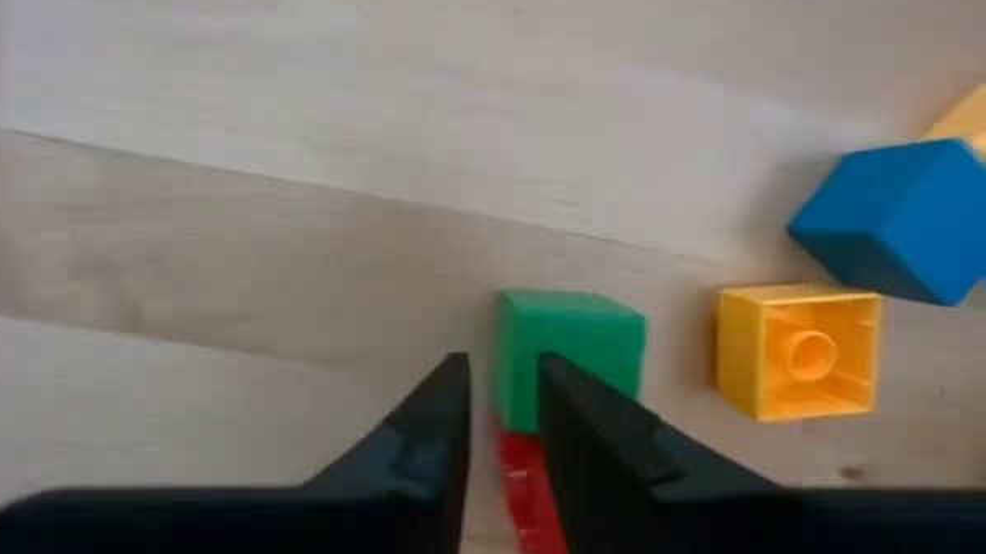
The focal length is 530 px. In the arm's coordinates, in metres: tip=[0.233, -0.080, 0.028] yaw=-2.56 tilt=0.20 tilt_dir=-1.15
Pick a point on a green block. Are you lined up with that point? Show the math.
Green block: at (576, 325)
Going straight down, the gripper lands at: (513, 376)
Error right in the image: about 0.013 m
Error up in the image: about 0.011 m
Image right, in the arm's axes = (cos(yaw), sin(yaw)) = (cos(-2.56), sin(-2.56)) = (-0.836, -0.549)
Image up, in the arm's axes = (-sin(yaw), cos(yaw)) = (0.549, -0.836)
Move = error right * image right + error up * image up = 0.013 * (-0.836, -0.549) + 0.011 * (0.549, -0.836) = (-0.005, -0.016) m
New position = tip + move = (0.233, -0.080) + (-0.005, -0.016) = (0.228, -0.096) m
Length of the move = sqrt((-0.005)^2 + (-0.016)^2) = 0.017 m
Lined up (within 0.02 m)? 0.017 < 0.02, so yes
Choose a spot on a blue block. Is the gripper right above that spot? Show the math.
Blue block: at (890, 223)
Going straight down, the gripper lands at: (513, 376)
Error right in the image: about 0.092 m
Error up in the image: about 0.031 m
Image right, in the arm's axes = (cos(yaw), sin(yaw)) = (cos(-2.56), sin(-2.56)) = (-0.836, -0.549)
Image up, in the arm's axes = (-sin(yaw), cos(yaw)) = (0.549, -0.836)
Move = error right * image right + error up * image up = 0.092 * (-0.836, -0.549) + 0.031 * (0.549, -0.836) = (-0.060, -0.076) m
New position = tip + move = (0.233, -0.080) + (-0.060, -0.076) = (0.173, -0.156) m
Length of the move = sqrt((-0.060)^2 + (-0.076)^2) = 0.097 m
Lined up (within 0.02 m)? 0.097 >= 0.02, so no
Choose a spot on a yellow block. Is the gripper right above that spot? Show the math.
Yellow block: at (798, 330)
Going straight down, the gripper lands at: (513, 376)
Error right in the image: about 0.077 m
Error up in the image: about 0.003 m
Image right, in the arm's axes = (cos(yaw), sin(yaw)) = (cos(-2.56), sin(-2.56)) = (-0.836, -0.549)
Image up, in the arm's axes = (-sin(yaw), cos(yaw)) = (0.549, -0.836)
Move = error right * image right + error up * image up = 0.077 * (-0.836, -0.549) + 0.003 * (0.549, -0.836) = (-0.063, -0.045) m
New position = tip + move = (0.233, -0.080) + (-0.063, -0.045) = (0.170, -0.125) m
Length of the move = sqrt((-0.063)^2 + (-0.045)^2) = 0.077 m
Lined up (within 0.02 m)? 0.077 >= 0.02, so no
